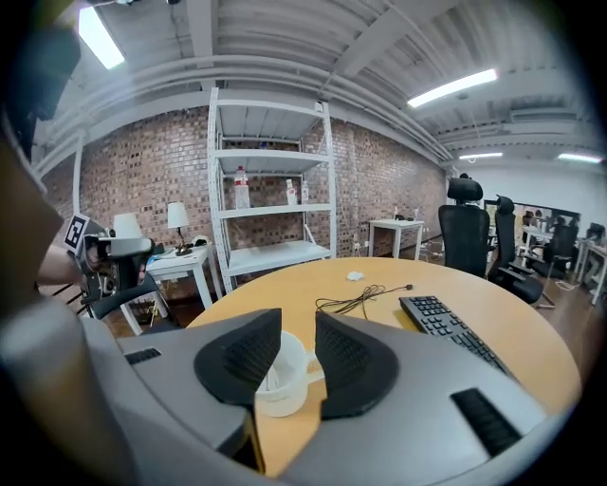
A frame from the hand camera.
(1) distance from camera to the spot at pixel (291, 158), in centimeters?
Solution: 97.6 cm
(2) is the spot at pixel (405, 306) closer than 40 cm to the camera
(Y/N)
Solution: Y
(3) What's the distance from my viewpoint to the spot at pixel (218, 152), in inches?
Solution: 30.1 in
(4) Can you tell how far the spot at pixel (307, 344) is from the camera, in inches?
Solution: 9.6 in
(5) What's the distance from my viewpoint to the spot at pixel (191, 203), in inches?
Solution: 50.3 in
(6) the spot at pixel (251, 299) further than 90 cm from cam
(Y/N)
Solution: N
